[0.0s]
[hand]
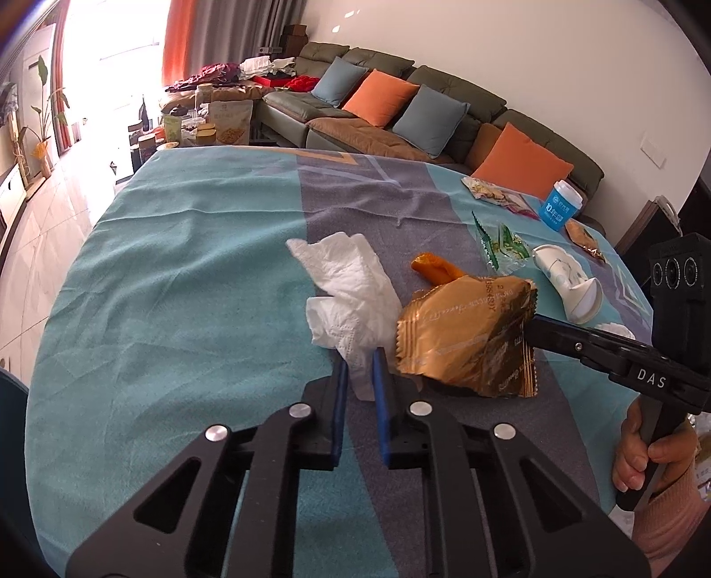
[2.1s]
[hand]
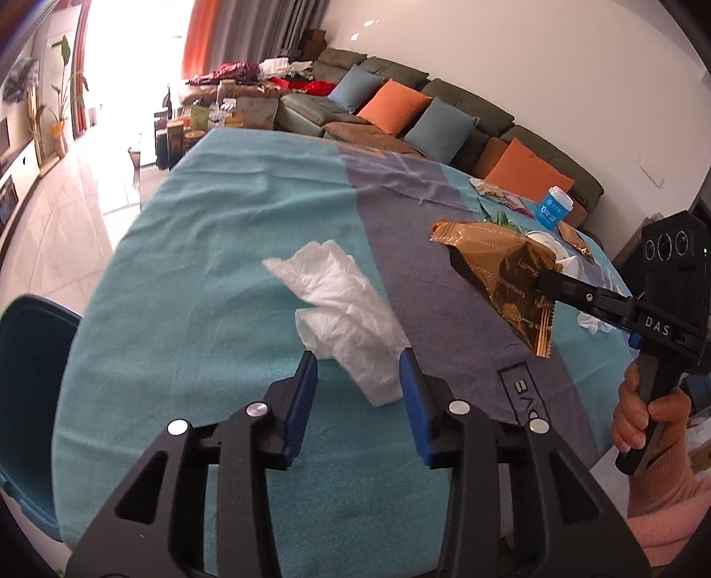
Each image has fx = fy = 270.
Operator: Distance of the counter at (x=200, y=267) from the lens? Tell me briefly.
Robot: I'd say 145 mm.
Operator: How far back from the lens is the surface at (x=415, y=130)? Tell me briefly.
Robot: The surface at (x=415, y=130) sits about 1483 mm away.
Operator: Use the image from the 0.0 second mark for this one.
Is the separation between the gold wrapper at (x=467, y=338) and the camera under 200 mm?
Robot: Yes.
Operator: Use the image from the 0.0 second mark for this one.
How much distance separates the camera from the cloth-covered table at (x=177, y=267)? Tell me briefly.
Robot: About 137 mm.
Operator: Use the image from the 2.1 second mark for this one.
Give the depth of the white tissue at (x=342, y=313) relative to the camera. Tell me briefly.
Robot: Estimated at 139 mm.
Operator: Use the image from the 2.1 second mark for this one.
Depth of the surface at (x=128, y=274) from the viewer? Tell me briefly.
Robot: Estimated at 122 mm.
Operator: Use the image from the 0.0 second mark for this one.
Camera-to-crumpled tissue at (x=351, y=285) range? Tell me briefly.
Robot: The depth is 137 mm.
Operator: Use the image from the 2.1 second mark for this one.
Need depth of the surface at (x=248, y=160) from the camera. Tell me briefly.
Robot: Close to 239 mm.
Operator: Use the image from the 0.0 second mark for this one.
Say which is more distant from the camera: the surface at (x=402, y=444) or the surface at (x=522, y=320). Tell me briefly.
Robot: The surface at (x=522, y=320) is farther.
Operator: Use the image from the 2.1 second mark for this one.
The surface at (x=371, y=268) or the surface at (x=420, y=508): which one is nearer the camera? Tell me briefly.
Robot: Closer: the surface at (x=420, y=508)
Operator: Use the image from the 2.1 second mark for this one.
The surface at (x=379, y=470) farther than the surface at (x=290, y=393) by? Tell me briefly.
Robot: That's about 20 mm.
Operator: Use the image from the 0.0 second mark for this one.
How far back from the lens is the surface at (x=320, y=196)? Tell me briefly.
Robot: Around 218 mm.
